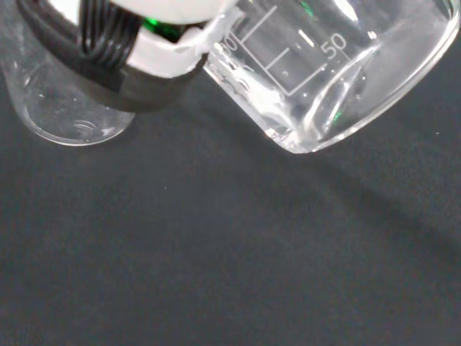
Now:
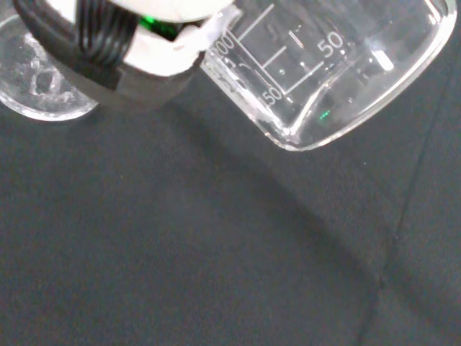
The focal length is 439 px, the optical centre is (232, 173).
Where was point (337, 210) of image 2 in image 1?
[413, 187]
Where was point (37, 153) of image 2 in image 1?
[78, 178]
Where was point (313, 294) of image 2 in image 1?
[403, 284]
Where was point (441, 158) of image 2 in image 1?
out of view
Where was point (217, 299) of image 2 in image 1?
[288, 301]
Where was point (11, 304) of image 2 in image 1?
[69, 329]
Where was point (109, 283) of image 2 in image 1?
[167, 296]
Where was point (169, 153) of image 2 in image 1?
[210, 157]
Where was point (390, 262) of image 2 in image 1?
out of view
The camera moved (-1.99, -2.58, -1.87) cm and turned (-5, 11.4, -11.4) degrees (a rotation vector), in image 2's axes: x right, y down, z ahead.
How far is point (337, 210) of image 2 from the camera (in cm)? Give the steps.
In image 1: (413, 187)
Lens distortion: small
Corrected for the turn = (413, 187) rotated by (5, -11.4, 11.4) degrees = (315, 174)
Parallax in y = 174 - 210 = -36 px
Pixels from centre = 174 - 173 = 1 px
Depth = (focal length × move down - pixels from centre × move ahead) / parallax = (439 × (-2.58) - 1 × (-1.87)) / (-36) = (-1132.62 - (-1.87)) / (-36) = -1130.75 / (-36) = 31.4 cm
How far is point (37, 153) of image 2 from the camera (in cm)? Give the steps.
In image 1: (78, 178)
Lens distortion: small
Corrected for the turn = (78, 178) rotated by (5, -11.4, 11.4) degrees = (-23, 95)
Parallax in x = -23 - 37 = -60 px
Pixels from centre = -23 - 232 = -255 px
Depth = (focal length × move right - pixels from centre × move ahead) / parallax = (439 × (-1.99) - (-255) × (-1.87)) / (-60) = (-873.61 - 476.85) / (-60) = -1350.46 / (-60) = 22.5 cm
